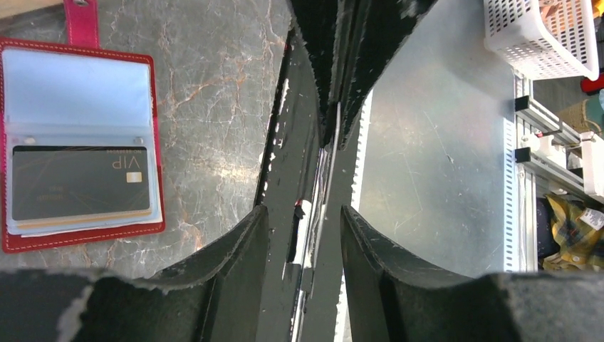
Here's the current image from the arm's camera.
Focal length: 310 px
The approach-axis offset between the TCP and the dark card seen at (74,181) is 6.2 centimetres.
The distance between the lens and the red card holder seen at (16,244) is 21.5 centimetres.
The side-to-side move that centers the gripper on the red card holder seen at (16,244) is 20.3 centimetres left.
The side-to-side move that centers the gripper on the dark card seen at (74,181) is 17.4 centimetres left.
